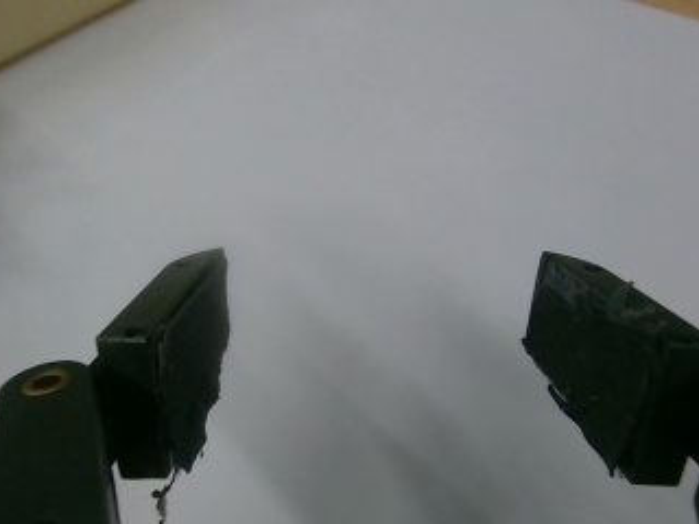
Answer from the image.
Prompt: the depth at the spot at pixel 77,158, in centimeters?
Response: Approx. 26.0 centimeters

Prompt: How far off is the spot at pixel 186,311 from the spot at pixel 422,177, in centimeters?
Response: Approx. 17.9 centimeters

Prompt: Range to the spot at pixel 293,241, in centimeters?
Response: Approx. 22.1 centimeters

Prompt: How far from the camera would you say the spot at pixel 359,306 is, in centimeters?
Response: Approx. 20.0 centimeters

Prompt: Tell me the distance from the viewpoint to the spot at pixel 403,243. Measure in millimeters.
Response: Approx. 217 millimeters

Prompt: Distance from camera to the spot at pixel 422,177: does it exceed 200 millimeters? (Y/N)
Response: Y

